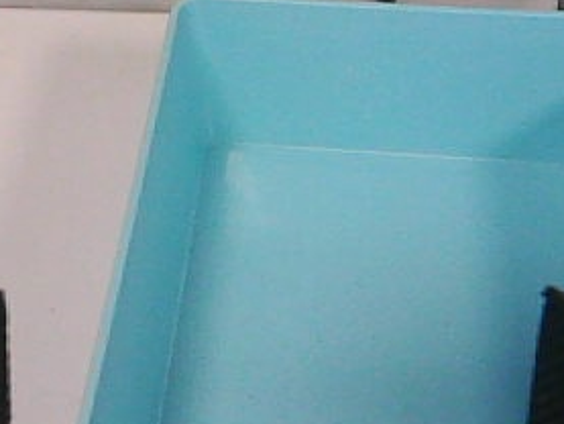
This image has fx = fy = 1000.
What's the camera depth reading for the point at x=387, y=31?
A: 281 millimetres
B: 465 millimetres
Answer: B
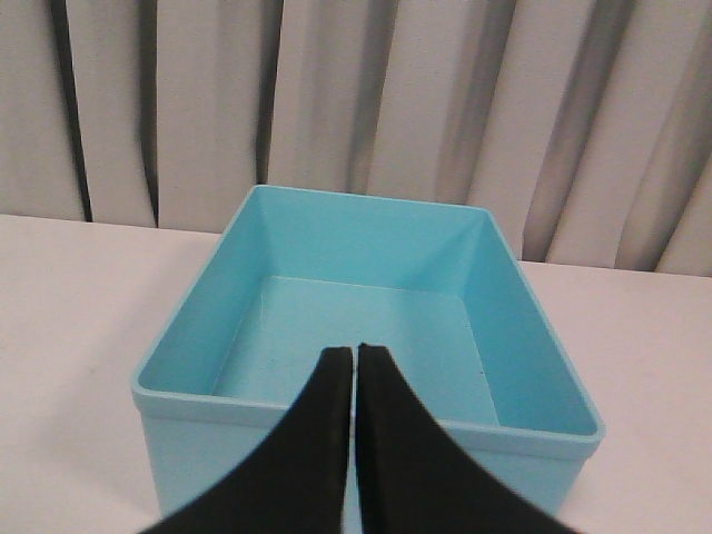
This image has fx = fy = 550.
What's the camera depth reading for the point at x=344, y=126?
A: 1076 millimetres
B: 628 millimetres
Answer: B
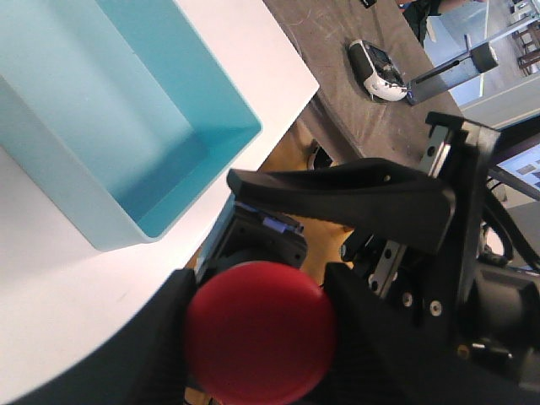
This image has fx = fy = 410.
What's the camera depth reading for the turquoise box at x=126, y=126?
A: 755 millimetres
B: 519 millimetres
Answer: B
